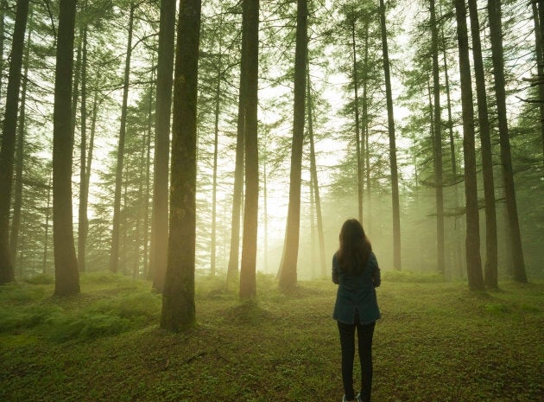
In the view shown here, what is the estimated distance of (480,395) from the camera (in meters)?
3.65

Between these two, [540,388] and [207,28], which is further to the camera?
[207,28]

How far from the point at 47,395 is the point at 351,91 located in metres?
17.2

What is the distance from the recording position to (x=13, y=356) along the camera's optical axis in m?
4.87

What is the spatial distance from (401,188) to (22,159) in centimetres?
3259

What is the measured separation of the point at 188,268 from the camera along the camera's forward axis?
5523mm

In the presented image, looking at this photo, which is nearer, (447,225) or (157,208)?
(157,208)

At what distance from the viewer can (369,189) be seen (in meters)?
19.2

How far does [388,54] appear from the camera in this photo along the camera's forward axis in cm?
1585

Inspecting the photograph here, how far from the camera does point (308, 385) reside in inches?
160

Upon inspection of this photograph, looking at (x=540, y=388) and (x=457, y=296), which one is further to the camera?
(x=457, y=296)

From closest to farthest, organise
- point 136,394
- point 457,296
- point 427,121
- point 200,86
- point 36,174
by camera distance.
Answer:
1. point 136,394
2. point 457,296
3. point 200,86
4. point 427,121
5. point 36,174

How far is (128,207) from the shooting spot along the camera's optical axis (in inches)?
913

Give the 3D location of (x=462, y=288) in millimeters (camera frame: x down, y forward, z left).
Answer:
(3224, 10266, -7040)

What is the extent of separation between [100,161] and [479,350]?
23.5 metres

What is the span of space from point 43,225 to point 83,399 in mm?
26639

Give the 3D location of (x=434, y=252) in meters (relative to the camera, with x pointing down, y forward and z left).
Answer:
(5.81, 31.67, -18.57)

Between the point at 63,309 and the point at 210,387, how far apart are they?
5881mm

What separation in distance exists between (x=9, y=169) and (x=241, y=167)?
363 inches

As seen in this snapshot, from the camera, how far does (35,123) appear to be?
14.7 m

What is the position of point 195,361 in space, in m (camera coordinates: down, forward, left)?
(2.60, 4.50, 1.24)

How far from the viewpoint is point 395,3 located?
1162cm

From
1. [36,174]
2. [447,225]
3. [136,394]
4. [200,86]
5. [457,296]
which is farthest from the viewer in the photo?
[447,225]
